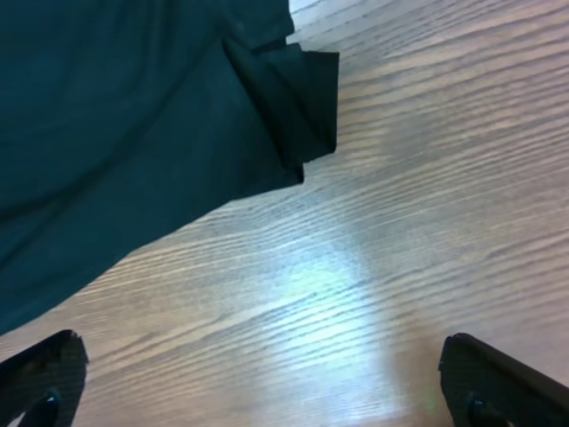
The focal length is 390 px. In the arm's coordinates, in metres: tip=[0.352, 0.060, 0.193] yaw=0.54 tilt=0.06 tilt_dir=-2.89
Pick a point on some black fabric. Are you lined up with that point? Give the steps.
Black fabric: pixel (93, 116)
Spot straight below the gripper: (279, 148)
Gap right in the picture ≈ -0.139 m
Gap up in the picture ≈ 0.021 m
Picture right, in the arm's axes = (cos(yaw), sin(yaw)) = (cos(0.54), sin(0.54)) = (0.858, 0.514)
Picture up, in the arm's axes = (-sin(yaw), cos(yaw)) = (-0.514, 0.858)
Move = gap right × picture right + gap up × picture up = -0.139 × (0.858, 0.514) + 0.021 × (-0.514, 0.858) = (-0.130, -0.053) m
Target = tip + move = (0.352, 0.060) + (-0.130, -0.053) = (0.222, 0.007) m
Length of the move = √((-0.130)² + (-0.053)²) = 0.140 m
Lined up (within 0.02 m)? 0.140 ≥ 0.02, so no
